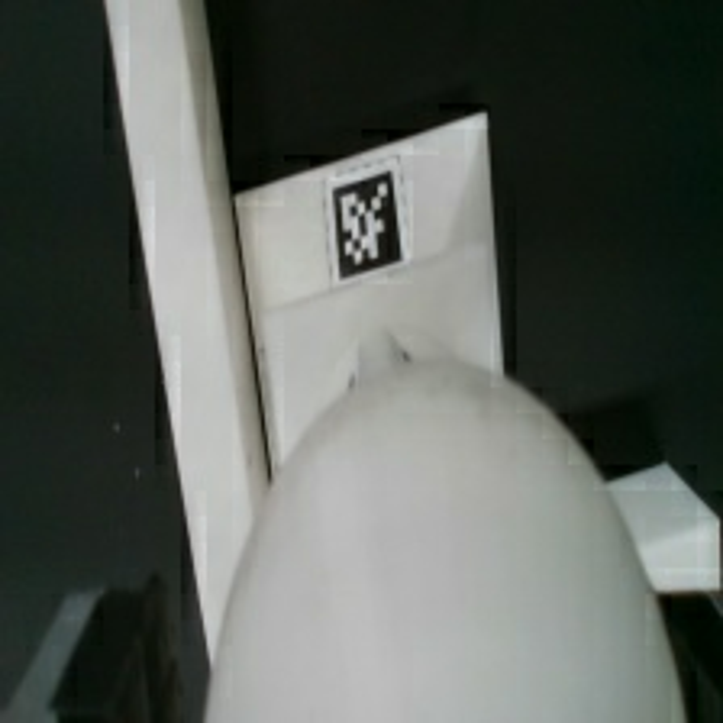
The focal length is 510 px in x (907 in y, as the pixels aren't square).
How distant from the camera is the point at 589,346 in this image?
193mm

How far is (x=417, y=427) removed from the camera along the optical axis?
57 mm

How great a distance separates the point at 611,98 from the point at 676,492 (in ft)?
0.273

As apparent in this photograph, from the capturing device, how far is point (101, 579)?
19.8cm

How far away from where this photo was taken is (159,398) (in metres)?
0.190

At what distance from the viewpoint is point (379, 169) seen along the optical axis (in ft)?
0.561

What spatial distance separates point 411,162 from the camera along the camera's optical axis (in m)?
0.170

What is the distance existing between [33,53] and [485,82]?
15.4 cm

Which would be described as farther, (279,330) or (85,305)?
(85,305)

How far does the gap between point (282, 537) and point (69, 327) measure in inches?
6.37

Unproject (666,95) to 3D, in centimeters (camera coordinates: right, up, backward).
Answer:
(10.6, 5.2, -18.1)

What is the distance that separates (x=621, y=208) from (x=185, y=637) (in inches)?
7.46

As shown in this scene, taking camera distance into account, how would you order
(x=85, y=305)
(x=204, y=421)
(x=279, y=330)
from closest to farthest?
(x=279, y=330) < (x=204, y=421) < (x=85, y=305)

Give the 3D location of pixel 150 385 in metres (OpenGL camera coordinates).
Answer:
(-0.080, -0.006, -0.189)

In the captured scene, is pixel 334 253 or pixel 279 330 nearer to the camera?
pixel 279 330

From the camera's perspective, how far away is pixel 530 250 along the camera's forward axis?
18.7cm

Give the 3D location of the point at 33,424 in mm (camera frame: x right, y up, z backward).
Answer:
(-123, -14, -189)

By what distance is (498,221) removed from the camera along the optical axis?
0.185 m

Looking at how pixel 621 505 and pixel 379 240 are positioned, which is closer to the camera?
pixel 379 240

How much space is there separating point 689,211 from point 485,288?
11.1 cm

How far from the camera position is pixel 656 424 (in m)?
0.198

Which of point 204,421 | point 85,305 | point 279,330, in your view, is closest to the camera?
point 279,330

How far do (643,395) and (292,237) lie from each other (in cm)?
13.7
